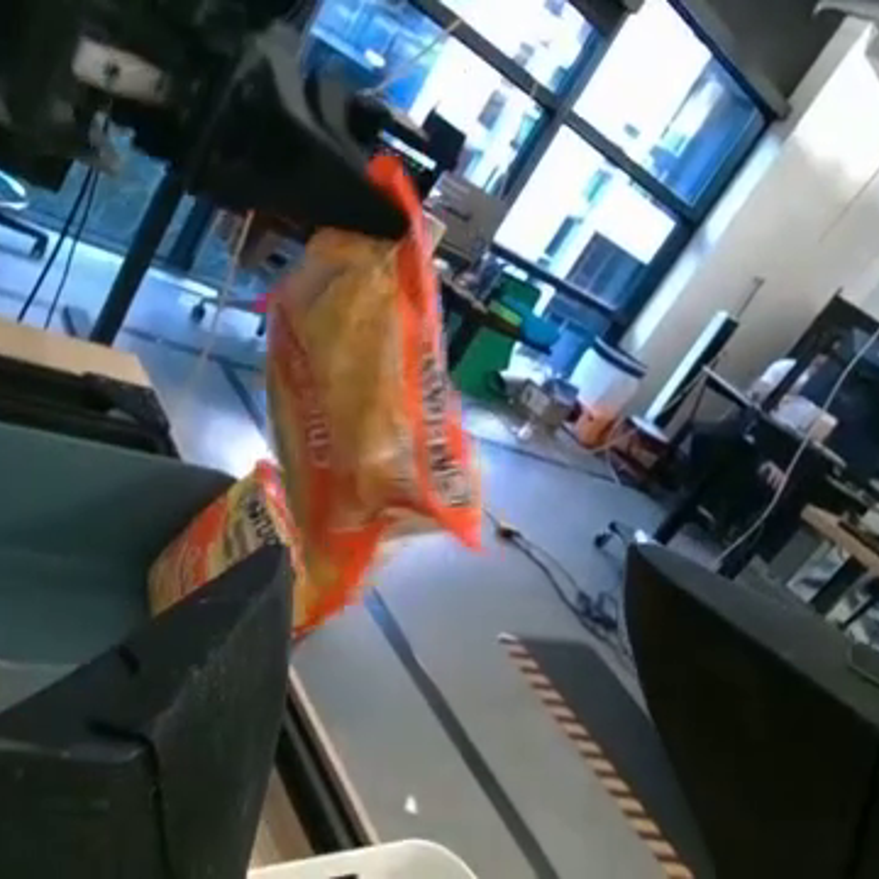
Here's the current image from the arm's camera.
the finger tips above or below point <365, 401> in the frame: Below.
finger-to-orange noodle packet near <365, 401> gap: 0.169 meters.
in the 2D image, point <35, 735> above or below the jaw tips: Below.
